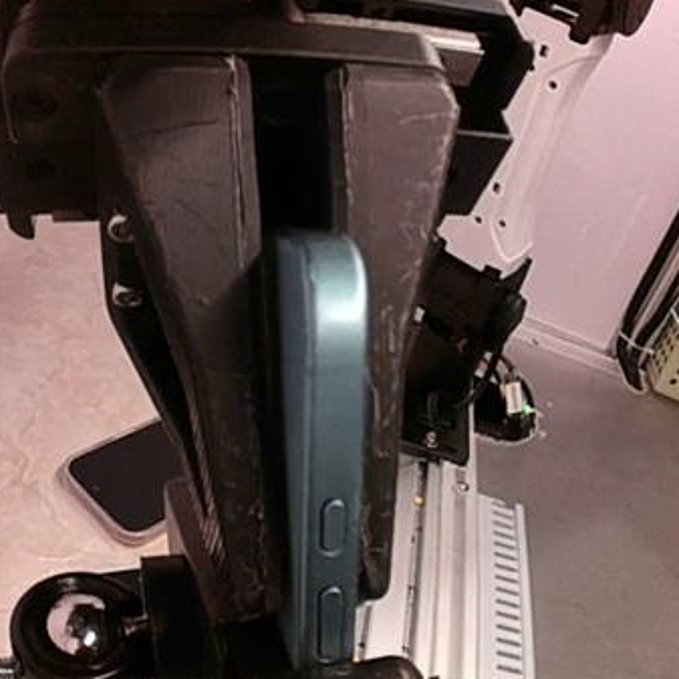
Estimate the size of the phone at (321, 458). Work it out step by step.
True size ≈ 5.4 cm
Endpoints: (321, 232), (321, 663)
Size in pixels = 663 − 232 = 431 px
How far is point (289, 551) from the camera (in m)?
0.09
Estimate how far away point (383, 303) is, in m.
0.10
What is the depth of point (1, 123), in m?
0.11
